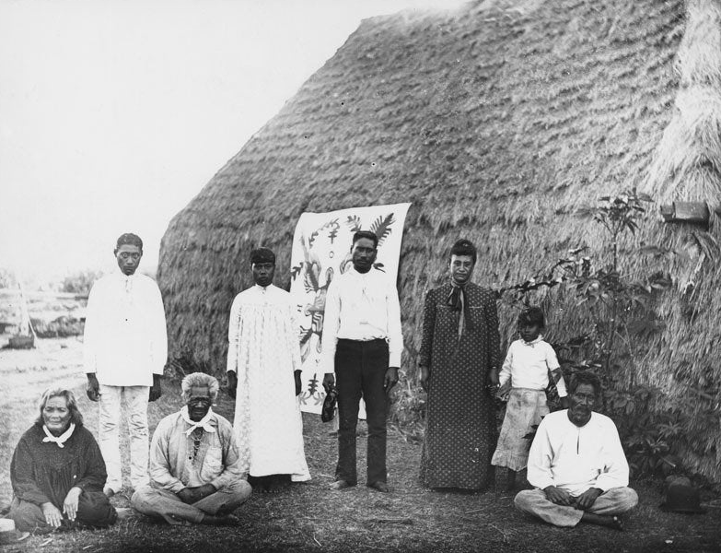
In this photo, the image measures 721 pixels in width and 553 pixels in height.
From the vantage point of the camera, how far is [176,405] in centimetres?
788

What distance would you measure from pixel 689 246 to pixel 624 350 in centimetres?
78

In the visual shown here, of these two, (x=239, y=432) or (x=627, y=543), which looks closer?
(x=627, y=543)

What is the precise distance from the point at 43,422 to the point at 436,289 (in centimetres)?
251

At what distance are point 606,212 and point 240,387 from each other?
2646 millimetres

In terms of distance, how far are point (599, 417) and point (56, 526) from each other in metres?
3.01

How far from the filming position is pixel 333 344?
541 cm

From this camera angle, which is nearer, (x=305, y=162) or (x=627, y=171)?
(x=627, y=171)

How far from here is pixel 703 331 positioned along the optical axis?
5.28m

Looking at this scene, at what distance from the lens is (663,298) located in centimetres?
550

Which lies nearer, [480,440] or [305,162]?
[480,440]

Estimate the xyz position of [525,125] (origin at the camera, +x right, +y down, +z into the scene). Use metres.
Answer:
(1.34, -1.22, 6.96)

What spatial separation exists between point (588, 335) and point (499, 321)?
71cm

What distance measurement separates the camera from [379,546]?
14.7 feet

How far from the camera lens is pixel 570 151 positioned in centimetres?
650

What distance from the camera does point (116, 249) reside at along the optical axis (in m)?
5.28

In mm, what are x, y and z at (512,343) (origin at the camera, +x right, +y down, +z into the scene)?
(1001, 440, 5655)

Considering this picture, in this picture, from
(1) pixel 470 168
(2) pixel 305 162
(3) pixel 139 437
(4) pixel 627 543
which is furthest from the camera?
(2) pixel 305 162

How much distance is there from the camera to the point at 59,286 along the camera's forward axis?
277 inches

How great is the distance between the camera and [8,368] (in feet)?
20.7

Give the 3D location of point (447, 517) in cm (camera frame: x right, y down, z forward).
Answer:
(51, 139, 496)

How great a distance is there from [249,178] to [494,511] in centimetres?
513

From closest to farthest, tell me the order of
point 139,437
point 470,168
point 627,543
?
point 627,543 < point 139,437 < point 470,168
